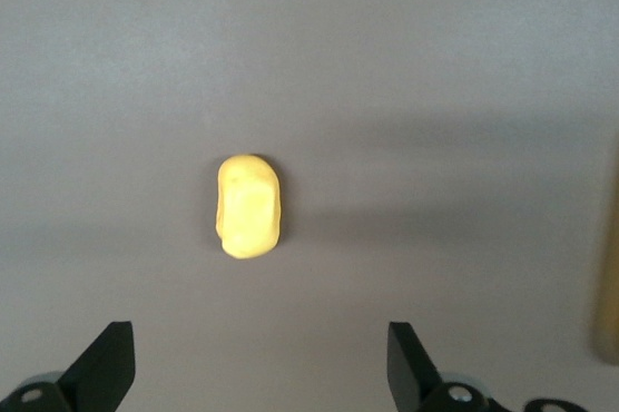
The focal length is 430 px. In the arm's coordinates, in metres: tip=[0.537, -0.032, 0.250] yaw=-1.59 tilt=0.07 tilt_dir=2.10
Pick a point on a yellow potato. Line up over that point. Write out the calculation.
Yellow potato: at (248, 187)
Where the gripper would land: (292, 223)
Offset right in the image ~ -0.032 m
Offset up in the image ~ 0.039 m
Image right, in the arm's axes = (cos(yaw), sin(yaw)) = (cos(-1.59), sin(-1.59)) = (-0.019, -1.000)
Image up, in the arm's axes = (-sin(yaw), cos(yaw)) = (1.000, -0.019)
Move = offset right * image right + offset up * image up = -0.032 * (-0.019, -1.000) + 0.039 * (1.000, -0.019) = (0.040, 0.031) m
Target = tip + move = (0.537, -0.032) + (0.040, 0.031) = (0.577, -0.001) m
Distance to move = sqrt(0.040**2 + 0.031**2) = 0.051 m
Already lined up (within 0.02 m)? 0.051 >= 0.02, so no
